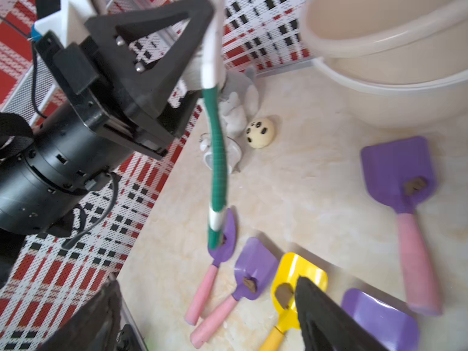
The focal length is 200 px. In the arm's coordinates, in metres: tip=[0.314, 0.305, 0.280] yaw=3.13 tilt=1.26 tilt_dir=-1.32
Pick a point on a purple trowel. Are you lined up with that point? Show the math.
Purple trowel: pixel (397, 170)
Where the gripper would land if lowered vertically: (347, 340)
Gap right in the image ≈ 0.135 m
Gap up in the image ≈ 0.169 m
Image right, in the arm's axes = (cos(yaw), sin(yaw)) = (cos(3.13), sin(3.13)) = (-1.000, 0.012)
Image up, in the arm's axes = (-sin(yaw), cos(yaw)) = (-0.012, -1.000)
Move = gap right × image right + gap up × image up = 0.135 × (-1.000, 0.012) + 0.169 × (-0.012, -1.000) = (-0.137, -0.167) m
Goal = tip + move = (0.314, 0.305) + (-0.137, -0.167) = (0.177, 0.138) m
Length of the move = √((-0.137)² + (-0.167)²) = 0.216 m
Lined up (within 0.02 m)? 0.216 ≥ 0.02, so no
